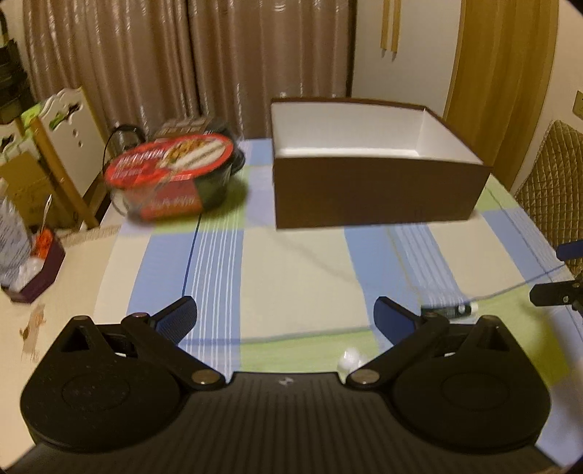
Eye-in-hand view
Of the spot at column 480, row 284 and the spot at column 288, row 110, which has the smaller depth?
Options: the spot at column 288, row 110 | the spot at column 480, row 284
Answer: the spot at column 480, row 284
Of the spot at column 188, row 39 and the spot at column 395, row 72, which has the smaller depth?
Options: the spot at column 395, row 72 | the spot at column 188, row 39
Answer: the spot at column 395, row 72
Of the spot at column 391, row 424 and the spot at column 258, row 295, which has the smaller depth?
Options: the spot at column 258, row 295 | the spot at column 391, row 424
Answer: the spot at column 391, row 424
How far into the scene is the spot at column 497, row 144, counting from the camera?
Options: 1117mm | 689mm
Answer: 689mm
